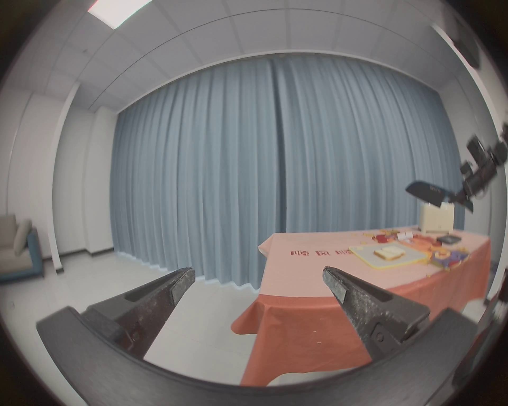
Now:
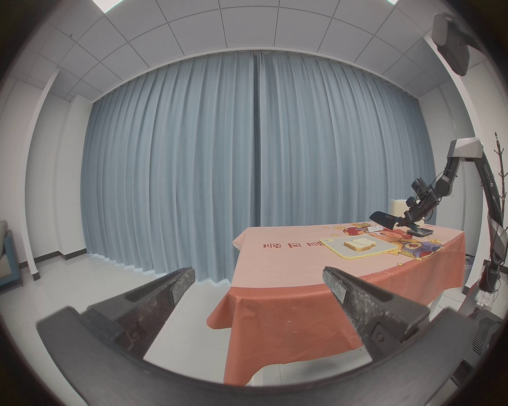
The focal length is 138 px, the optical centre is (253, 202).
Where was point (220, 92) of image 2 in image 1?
[241, 98]
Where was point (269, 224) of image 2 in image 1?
[295, 229]
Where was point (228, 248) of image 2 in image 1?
[253, 252]
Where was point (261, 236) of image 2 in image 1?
[288, 242]
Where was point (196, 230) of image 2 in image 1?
[221, 234]
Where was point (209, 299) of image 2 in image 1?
[231, 302]
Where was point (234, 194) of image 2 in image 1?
[259, 199]
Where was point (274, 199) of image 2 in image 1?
[299, 203]
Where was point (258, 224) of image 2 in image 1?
[284, 228]
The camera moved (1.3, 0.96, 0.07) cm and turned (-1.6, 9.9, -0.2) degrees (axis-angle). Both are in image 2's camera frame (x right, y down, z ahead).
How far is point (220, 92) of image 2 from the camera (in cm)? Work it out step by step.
In image 1: (241, 98)
Lens distortion: too large to triangulate
Depth ≈ 119.9 cm
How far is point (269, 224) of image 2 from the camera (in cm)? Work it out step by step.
In image 1: (295, 229)
Lens distortion: small
Corrected for the turn = (295, 229) rotated by (1.6, -9.9, 0.2) degrees = (270, 224)
Parallax in x = 270 - 269 = 1 px, too small to triangulate
Depth ≈ 127.8 cm
